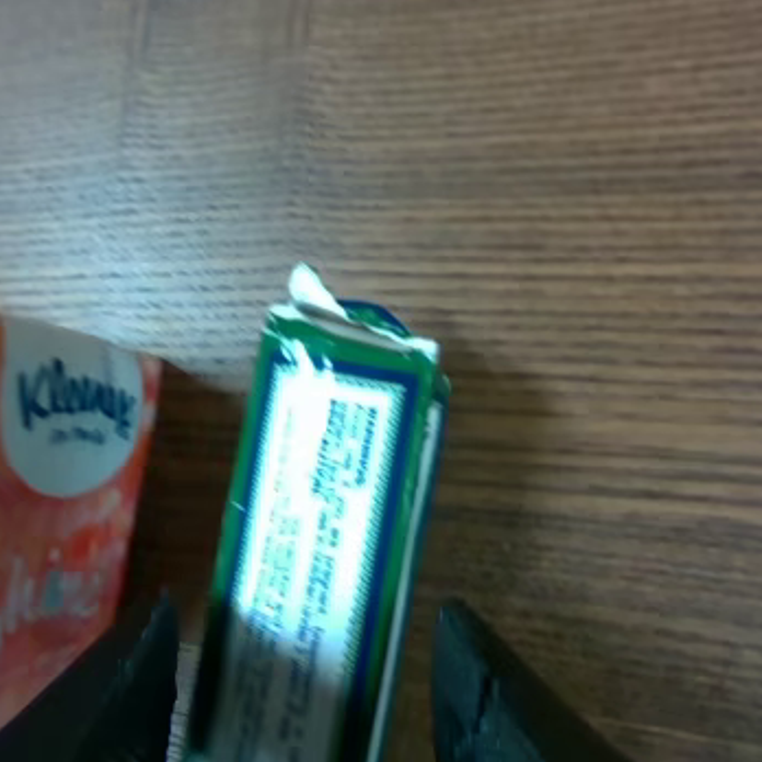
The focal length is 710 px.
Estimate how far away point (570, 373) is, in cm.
11.5
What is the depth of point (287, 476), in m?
0.094
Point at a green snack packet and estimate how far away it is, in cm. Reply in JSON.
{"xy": [344, 417], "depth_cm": 9.2}
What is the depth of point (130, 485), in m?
0.125
